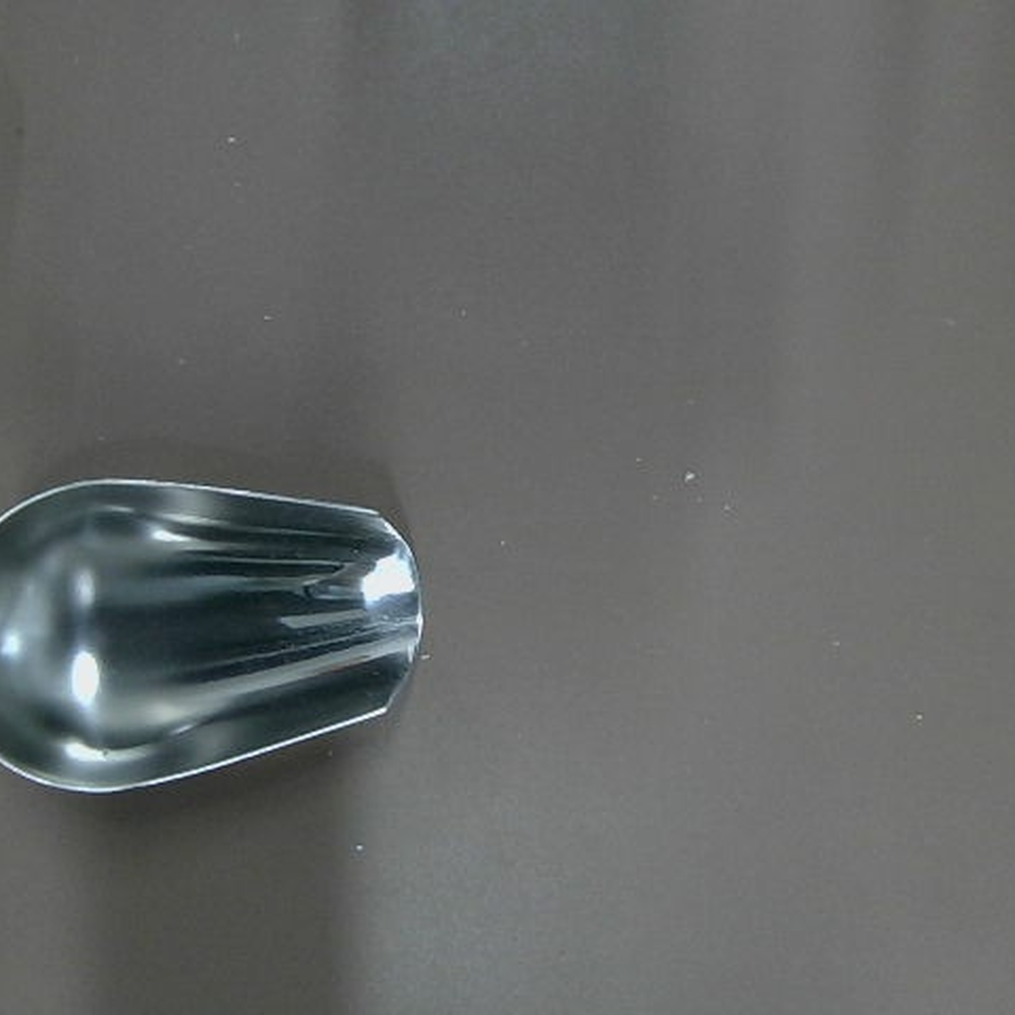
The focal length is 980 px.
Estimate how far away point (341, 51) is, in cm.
34.7
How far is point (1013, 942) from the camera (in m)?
0.355
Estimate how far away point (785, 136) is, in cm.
35.1
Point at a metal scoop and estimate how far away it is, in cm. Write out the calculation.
Position in the image: (136, 633)
Opposite edges: (122, 481), (122, 789)
Span in pixels = 789 - 481 = 308 px
Actual span ~ 9.8 cm
Depth = focal length * actual span / span in pixels = 980 * 9.8 / 308 = 31.2 cm
